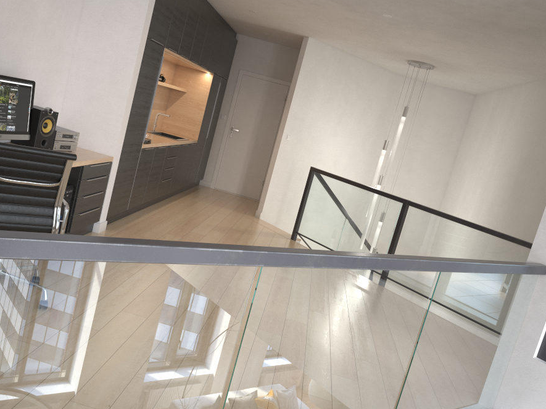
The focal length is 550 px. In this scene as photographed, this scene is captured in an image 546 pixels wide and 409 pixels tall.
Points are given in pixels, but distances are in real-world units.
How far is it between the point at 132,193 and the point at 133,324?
4.69 m

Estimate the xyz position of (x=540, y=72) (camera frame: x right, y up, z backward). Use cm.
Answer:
(291, 144, -599)

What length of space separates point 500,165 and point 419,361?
5.19 metres

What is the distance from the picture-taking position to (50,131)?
175 inches

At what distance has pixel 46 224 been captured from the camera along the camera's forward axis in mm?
3281

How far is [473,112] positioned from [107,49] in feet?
20.4

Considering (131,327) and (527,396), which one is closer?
(131,327)

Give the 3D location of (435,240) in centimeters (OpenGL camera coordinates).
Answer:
(169, -38, -571)

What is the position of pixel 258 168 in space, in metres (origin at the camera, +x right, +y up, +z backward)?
(-0.26, 0.64, -9.62)

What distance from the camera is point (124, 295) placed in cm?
142

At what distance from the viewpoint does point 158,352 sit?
60.6 inches

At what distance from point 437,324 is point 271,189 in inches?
225

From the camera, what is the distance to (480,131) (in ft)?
27.1

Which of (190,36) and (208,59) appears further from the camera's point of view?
(208,59)

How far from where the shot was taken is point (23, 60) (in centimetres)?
427

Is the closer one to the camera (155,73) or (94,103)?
(94,103)

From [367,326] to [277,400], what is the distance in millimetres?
460

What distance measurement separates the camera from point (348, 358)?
2.12 meters

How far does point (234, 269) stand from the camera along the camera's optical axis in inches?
64.0

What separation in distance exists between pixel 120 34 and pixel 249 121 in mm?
4670

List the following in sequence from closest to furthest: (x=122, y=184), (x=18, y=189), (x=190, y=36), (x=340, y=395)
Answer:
(x=340, y=395), (x=18, y=189), (x=122, y=184), (x=190, y=36)

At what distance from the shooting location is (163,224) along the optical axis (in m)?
6.21

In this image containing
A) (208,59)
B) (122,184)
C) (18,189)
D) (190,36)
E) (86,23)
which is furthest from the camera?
(208,59)
